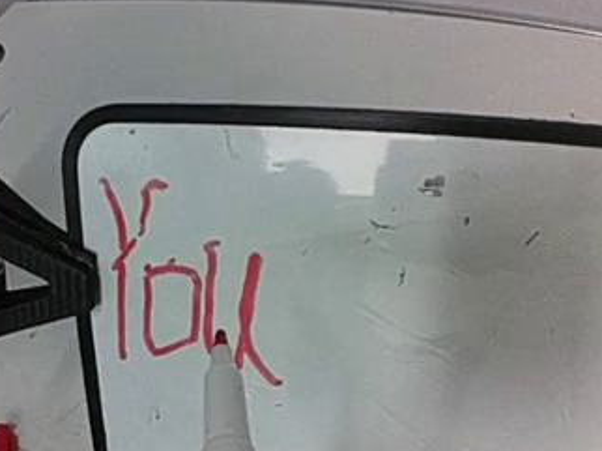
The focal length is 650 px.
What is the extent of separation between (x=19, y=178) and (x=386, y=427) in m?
0.41

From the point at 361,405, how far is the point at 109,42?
20.58 inches

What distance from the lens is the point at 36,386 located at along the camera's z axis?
372 millimetres

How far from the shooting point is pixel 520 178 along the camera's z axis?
0.550 feet

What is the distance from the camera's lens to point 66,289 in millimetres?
208

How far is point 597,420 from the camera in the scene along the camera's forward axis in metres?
0.18

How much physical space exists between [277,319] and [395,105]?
0.31 metres

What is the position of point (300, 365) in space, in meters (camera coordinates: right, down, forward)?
(0.000, 0.045, 0.204)

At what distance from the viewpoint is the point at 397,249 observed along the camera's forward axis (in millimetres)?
184

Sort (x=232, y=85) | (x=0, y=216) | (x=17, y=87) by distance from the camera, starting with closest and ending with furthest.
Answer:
(x=0, y=216) → (x=232, y=85) → (x=17, y=87)

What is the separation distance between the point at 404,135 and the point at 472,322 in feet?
0.19

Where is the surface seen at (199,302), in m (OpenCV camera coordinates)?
(-0.033, 0.025, 0.207)

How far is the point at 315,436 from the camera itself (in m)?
0.21

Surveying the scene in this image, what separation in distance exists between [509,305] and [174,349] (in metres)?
0.11

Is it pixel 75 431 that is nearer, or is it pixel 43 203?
pixel 75 431

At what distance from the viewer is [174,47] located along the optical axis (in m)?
0.58

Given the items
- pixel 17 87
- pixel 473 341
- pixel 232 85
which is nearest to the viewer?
pixel 473 341

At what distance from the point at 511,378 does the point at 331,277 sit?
0.06m

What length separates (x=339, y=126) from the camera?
0.582ft

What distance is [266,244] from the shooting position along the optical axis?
19.4cm

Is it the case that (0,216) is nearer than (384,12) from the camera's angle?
Yes

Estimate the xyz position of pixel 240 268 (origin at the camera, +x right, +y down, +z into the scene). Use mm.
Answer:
(-19, 13, 199)
